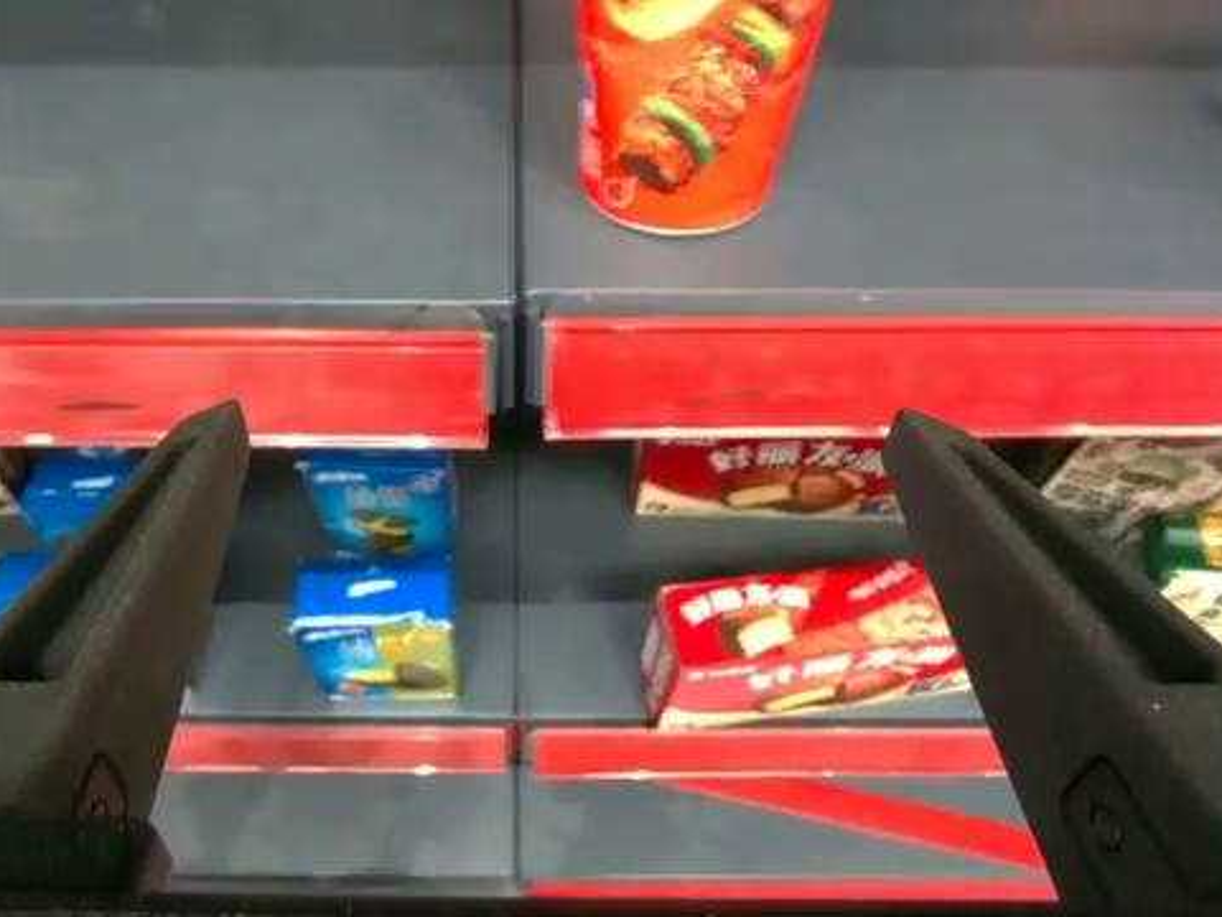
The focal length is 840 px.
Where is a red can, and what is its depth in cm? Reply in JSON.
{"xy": [693, 103], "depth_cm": 21.6}
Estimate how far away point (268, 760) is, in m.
0.60
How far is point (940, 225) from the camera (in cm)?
26.3
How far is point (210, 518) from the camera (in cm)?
10.7
